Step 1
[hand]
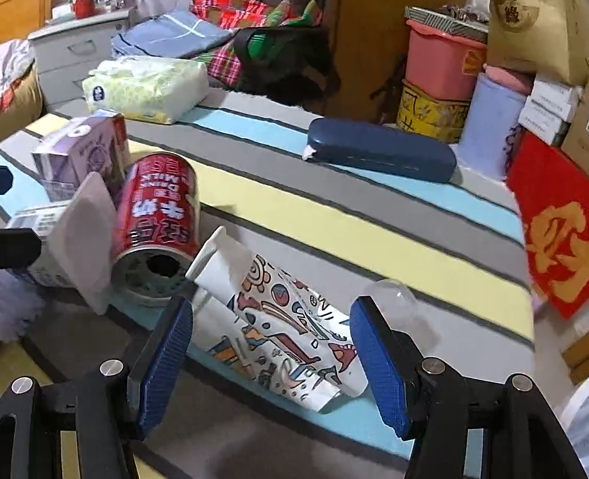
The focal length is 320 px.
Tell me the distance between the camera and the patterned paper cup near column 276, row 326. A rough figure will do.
128 millimetres

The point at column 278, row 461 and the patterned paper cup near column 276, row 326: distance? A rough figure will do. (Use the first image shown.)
64 millimetres

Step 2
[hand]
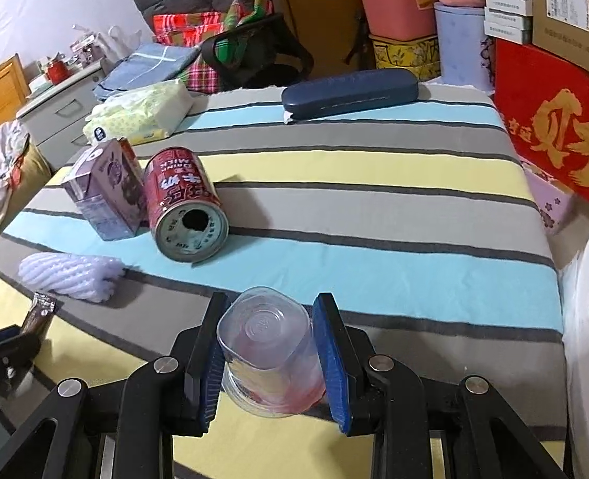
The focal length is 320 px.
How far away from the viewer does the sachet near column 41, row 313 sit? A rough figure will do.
187 millimetres

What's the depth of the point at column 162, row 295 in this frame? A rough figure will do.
194 millimetres

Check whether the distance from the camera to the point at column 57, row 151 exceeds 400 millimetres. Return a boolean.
true

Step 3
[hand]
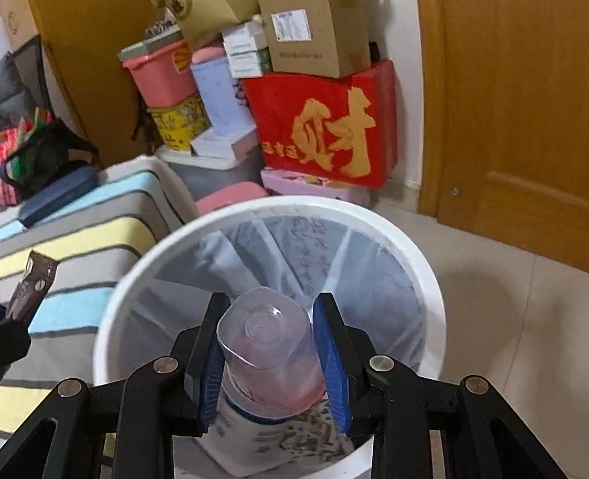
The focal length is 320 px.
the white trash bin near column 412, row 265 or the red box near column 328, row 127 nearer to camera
the white trash bin

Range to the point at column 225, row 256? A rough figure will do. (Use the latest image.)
296 millimetres

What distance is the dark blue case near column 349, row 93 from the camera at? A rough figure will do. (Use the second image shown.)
297 millimetres

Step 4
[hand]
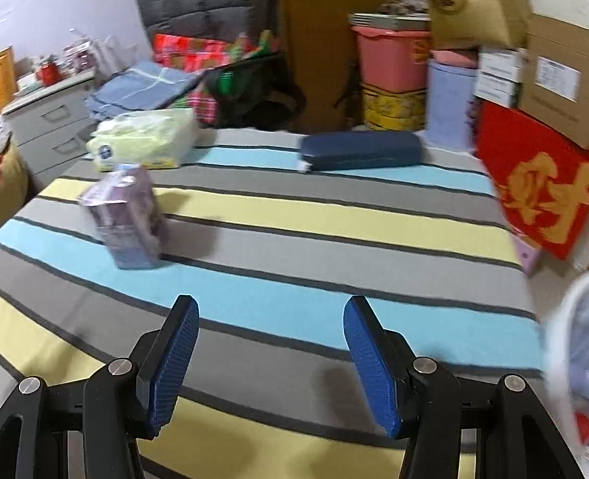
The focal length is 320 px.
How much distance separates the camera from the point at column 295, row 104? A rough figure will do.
896 millimetres

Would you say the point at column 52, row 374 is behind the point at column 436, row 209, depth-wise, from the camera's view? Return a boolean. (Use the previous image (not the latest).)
false

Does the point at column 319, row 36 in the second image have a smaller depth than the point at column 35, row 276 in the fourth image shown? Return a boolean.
false

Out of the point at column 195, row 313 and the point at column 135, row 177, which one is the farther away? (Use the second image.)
the point at column 135, row 177

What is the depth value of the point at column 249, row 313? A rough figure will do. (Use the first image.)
127 millimetres

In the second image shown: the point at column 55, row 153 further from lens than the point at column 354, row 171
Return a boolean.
true

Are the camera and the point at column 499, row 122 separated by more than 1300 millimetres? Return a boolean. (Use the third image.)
false

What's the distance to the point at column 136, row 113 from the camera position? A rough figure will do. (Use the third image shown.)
1030 millimetres

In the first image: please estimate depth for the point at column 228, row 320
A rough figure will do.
127 millimetres

